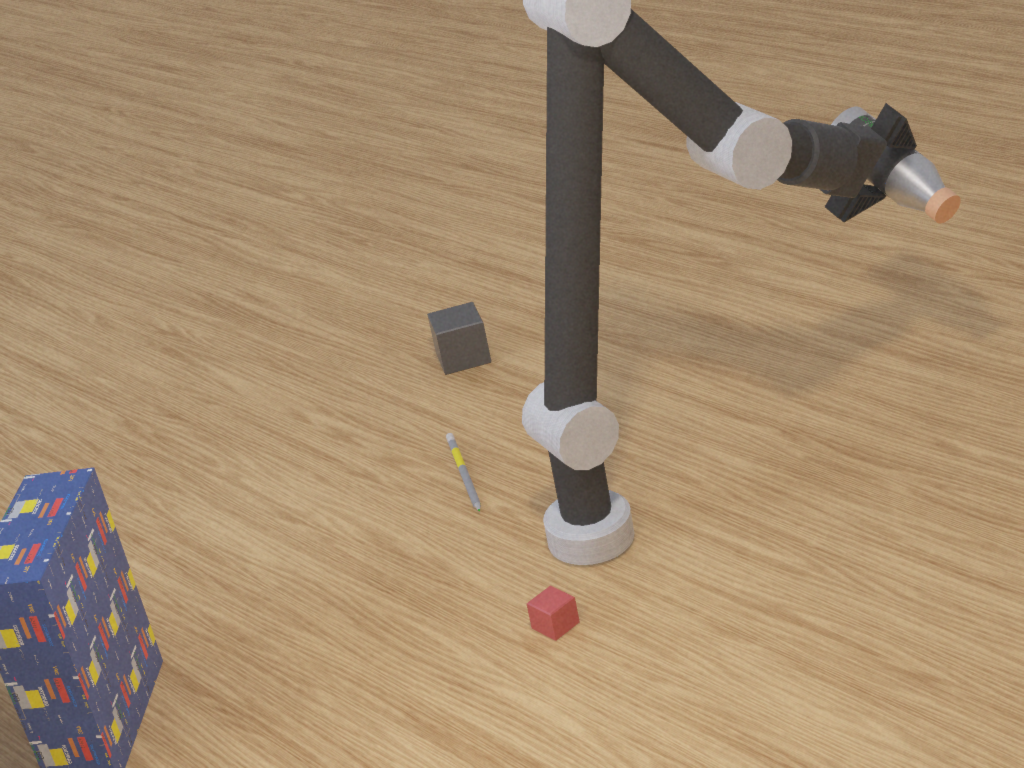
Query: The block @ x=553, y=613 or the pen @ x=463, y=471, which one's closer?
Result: the block
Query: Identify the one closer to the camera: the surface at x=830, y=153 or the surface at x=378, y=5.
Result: the surface at x=830, y=153
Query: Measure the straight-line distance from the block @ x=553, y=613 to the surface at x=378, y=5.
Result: 1.87 m
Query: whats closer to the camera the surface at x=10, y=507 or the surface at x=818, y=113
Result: the surface at x=10, y=507
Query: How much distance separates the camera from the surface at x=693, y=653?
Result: 1.41 m
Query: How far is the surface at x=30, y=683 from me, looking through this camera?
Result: 1.34 m
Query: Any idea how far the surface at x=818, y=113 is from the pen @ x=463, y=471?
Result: 0.90 m
